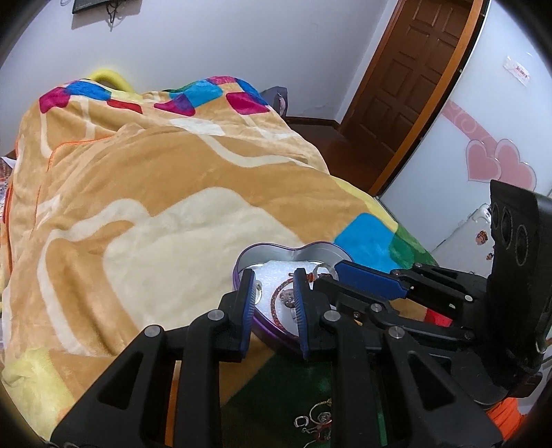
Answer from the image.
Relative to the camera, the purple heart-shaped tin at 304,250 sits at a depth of 7.0 in.
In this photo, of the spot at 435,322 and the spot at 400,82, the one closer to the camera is the spot at 435,322.
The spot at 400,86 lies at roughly 50.7 in from the camera.
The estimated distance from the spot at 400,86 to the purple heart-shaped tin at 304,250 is 75.0 in.
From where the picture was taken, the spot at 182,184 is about 8.1 in away.
